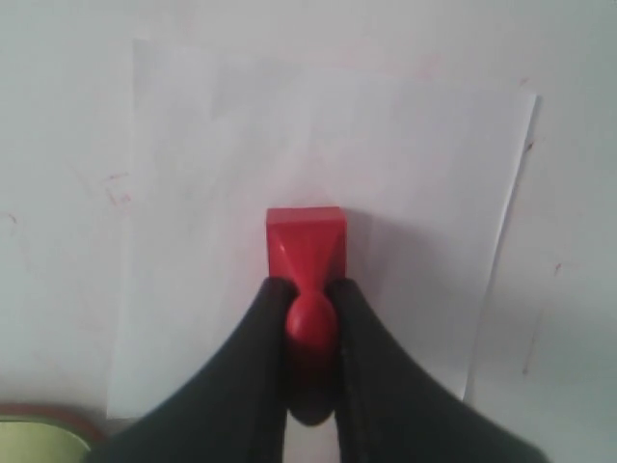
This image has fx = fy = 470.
Input: What depth does the camera see the red stamp near <306, 231> at?
Output: around 11.4 cm
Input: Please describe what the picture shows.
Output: The picture shows a red object with a rounded handle and a rectangular base between dark gripper fingers over a plain white sheet of paper, with part of a rounded, red-rimmed item visible in the lower left corner.
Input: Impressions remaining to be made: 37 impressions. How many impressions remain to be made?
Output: There are 37 impressions remaining to be made.
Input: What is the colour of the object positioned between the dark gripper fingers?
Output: The object between the gripper fingers is red.
Input: I want to know how far the surface at <267, 338> is from the camera.
Output: around 9.0 cm
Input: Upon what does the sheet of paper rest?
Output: The sheet of paper rests on a pale surface bearing faint reddish marks.
